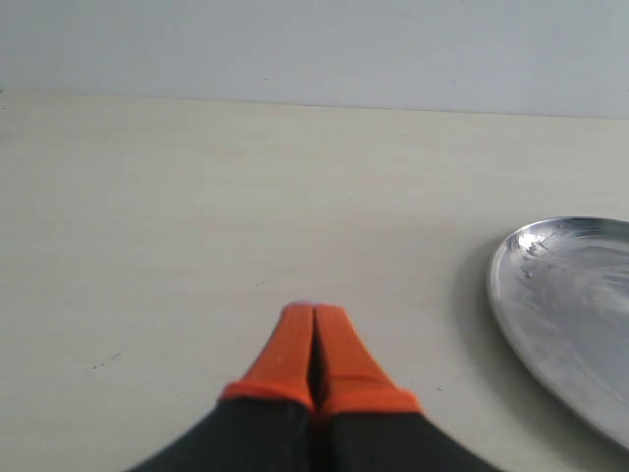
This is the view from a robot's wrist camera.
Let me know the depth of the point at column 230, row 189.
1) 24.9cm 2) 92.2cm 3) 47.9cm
3)
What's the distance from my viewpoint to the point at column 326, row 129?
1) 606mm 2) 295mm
1)
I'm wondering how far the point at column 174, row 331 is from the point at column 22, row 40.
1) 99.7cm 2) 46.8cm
2)
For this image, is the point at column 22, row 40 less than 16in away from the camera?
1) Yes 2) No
2)
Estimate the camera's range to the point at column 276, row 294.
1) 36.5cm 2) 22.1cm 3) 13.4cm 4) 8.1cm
1)
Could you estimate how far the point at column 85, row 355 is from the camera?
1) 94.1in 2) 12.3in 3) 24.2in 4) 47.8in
2)
